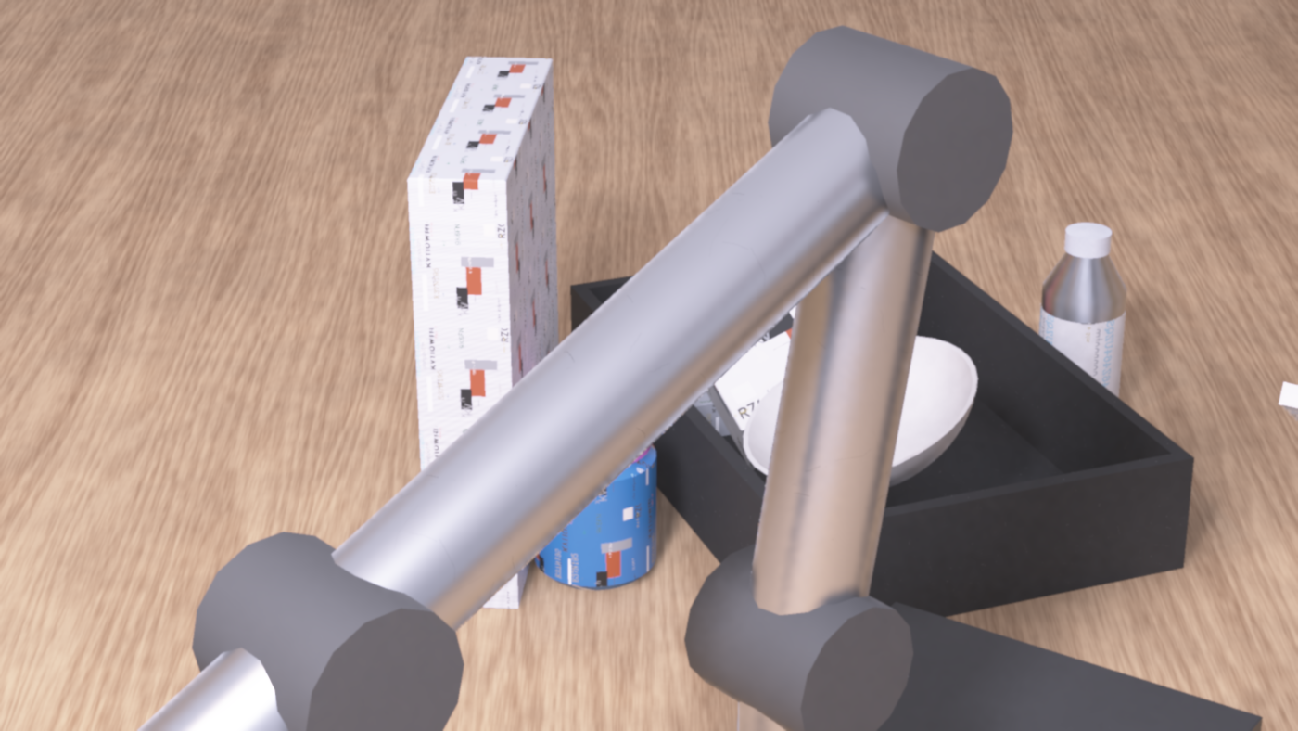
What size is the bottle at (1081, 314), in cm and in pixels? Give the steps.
Real size: about 9.4 cm
Endpoints: (1078, 365), (1089, 223)
Apparent size = sqrt((1089 - 1078)^2 + (365 - 223)^2) = 142 px
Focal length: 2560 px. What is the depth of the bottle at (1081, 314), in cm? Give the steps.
Depth = focal length * real size / apparent size = 2560 * 9.4 / 142 = 169.5 cm
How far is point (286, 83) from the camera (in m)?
2.380
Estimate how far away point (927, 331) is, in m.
1.817
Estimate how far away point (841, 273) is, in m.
1.064
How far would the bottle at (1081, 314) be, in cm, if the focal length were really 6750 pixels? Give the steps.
Depth = focal length * real size / apparent size = 6750 * 9.4 / 142 = 446.8 cm
